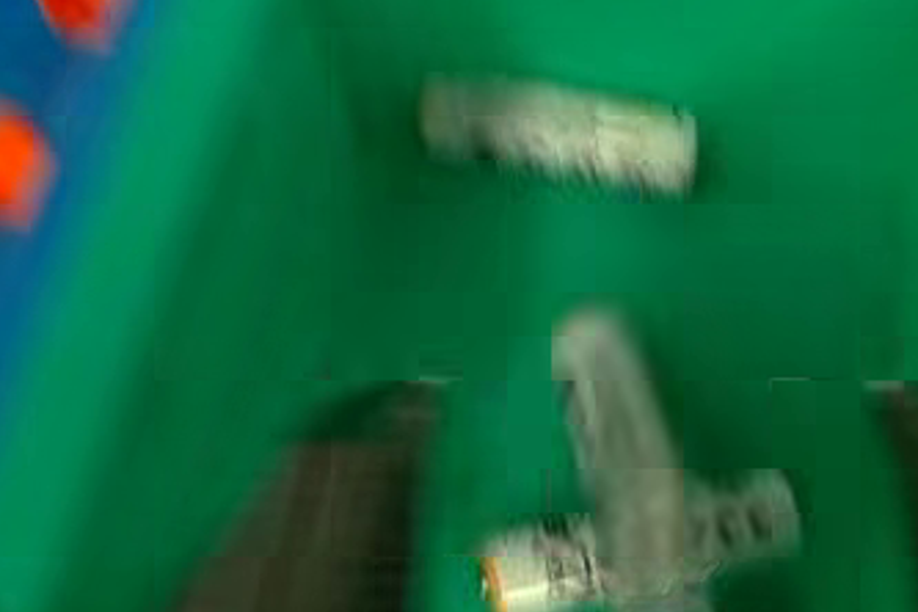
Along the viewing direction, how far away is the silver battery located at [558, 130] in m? 0.205 meters
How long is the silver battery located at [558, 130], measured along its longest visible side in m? 0.053 meters
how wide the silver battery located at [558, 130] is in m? 0.016 meters
